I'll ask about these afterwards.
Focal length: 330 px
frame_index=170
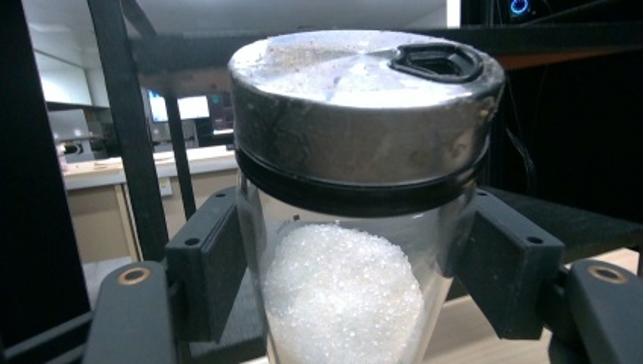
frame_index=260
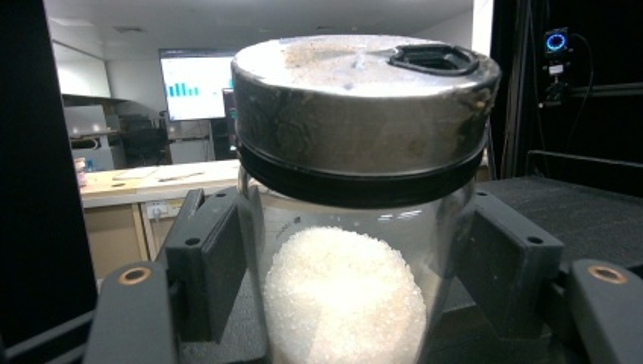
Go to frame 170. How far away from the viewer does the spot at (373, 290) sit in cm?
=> 7.3
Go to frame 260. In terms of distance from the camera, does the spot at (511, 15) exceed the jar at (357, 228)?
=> yes
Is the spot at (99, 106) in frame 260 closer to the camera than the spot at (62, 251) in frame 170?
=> no
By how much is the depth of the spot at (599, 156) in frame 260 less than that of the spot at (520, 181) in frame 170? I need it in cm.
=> 24.9
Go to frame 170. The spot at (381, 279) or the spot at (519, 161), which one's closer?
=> spot at (381, 279)
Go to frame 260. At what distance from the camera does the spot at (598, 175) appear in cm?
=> 109.3
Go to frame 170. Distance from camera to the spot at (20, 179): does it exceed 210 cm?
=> no
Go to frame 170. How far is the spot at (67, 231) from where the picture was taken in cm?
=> 110.9
